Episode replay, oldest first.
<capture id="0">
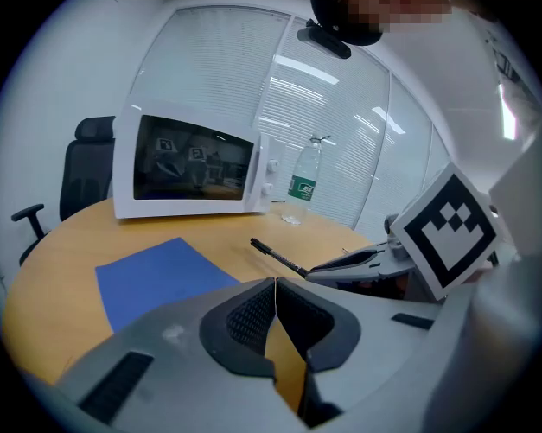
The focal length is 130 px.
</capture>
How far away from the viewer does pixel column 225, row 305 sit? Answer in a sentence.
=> The camera is 2.3 inches from pixel column 225, row 305.
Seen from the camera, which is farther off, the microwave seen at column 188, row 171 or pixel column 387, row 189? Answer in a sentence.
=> Pixel column 387, row 189 sits farther back.
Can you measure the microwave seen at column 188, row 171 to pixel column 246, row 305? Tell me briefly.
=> Just about 11.3 inches.
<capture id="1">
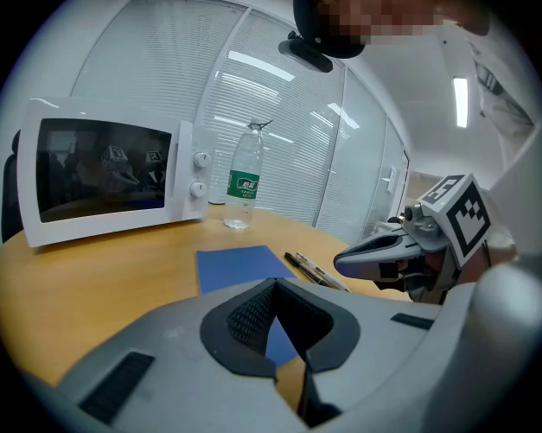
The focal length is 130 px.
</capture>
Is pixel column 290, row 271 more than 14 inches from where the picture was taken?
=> no
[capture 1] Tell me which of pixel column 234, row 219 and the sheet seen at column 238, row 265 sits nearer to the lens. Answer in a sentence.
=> That would be the sheet seen at column 238, row 265.
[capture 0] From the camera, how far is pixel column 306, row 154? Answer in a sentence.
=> The camera is 15.6 inches from pixel column 306, row 154.
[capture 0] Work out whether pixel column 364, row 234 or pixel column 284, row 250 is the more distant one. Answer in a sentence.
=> It would be pixel column 364, row 234.
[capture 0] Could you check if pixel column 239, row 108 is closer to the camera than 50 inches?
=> yes
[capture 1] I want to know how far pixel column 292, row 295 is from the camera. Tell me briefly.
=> Close to 3.2 inches.
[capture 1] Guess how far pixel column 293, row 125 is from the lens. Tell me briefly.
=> Roughly 33.3 inches.
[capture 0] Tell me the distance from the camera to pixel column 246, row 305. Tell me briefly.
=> Roughly 2.5 inches from the viewpoint.
